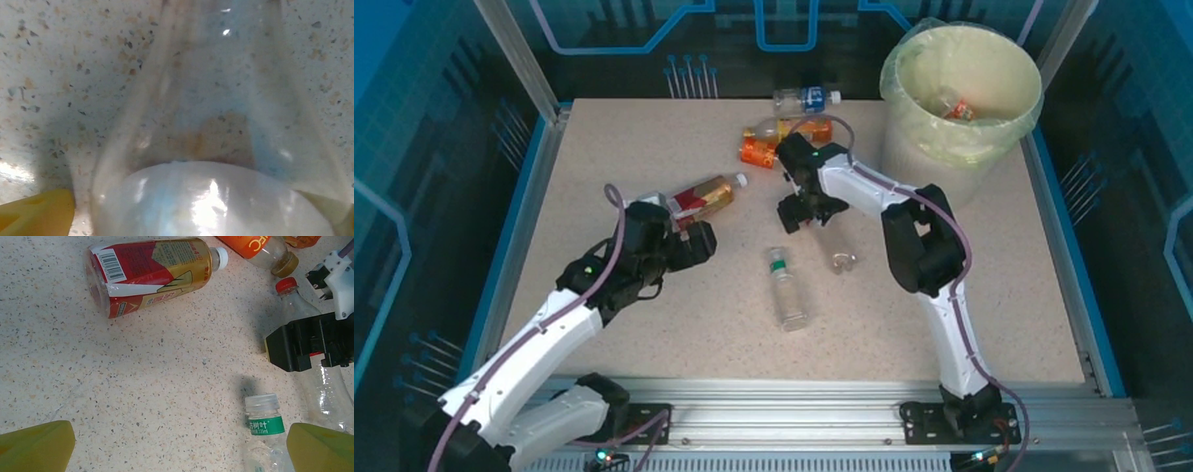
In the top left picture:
| the red-capped bottle seen at (216,118) side-to-side offset from the gripper axis (centimetres) | right by 1.7 |
| wrist-cam vertical offset from the gripper axis to the red-capped bottle seen at (216,118) (centimetres) | up by 3.0 |
| forward distance from fingertips along the gripper's axis to the red-capped bottle seen at (216,118) (centimetres) | 1.4 |
